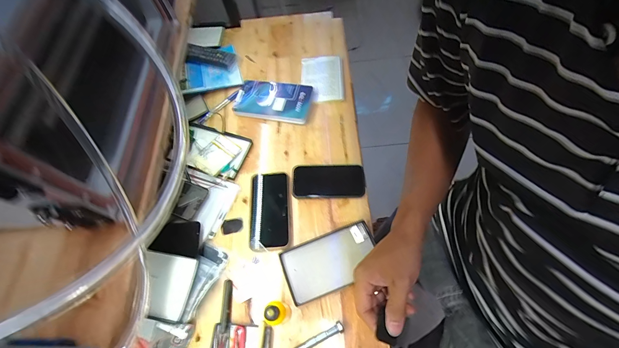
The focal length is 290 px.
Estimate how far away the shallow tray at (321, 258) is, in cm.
52.9
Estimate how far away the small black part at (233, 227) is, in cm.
58.0
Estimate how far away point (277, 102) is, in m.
0.677
